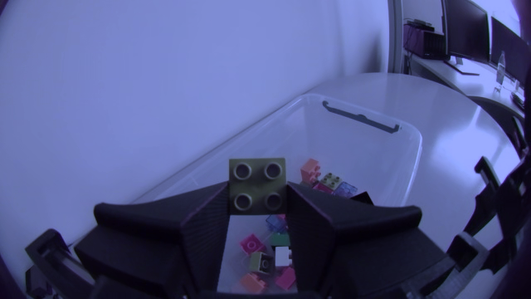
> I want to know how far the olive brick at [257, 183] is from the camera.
10.0 centimeters.
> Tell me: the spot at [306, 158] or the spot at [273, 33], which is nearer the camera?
The spot at [306, 158].
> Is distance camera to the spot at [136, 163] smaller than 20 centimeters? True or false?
False.
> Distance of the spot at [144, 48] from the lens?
31.5 centimeters.
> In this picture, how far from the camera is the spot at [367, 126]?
22.8 centimeters.
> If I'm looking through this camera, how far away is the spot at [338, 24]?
66.7 centimeters.
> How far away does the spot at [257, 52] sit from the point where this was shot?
49.5 centimeters.
